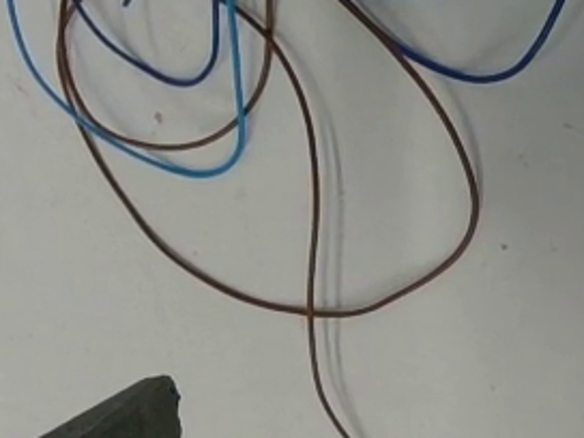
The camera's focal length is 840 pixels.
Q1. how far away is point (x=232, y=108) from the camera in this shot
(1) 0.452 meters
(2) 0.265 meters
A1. (2) 0.265 meters

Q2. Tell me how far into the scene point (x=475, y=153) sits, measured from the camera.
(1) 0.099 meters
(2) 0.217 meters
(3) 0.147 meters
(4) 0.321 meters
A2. (2) 0.217 meters

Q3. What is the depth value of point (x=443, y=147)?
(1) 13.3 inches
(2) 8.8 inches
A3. (2) 8.8 inches

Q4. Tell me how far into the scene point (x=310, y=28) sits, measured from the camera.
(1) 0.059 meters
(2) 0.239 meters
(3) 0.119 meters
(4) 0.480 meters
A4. (2) 0.239 meters

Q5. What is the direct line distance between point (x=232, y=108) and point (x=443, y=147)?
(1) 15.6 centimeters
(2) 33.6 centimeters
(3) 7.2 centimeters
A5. (3) 7.2 centimeters

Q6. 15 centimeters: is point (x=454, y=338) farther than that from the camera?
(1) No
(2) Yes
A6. (2) Yes

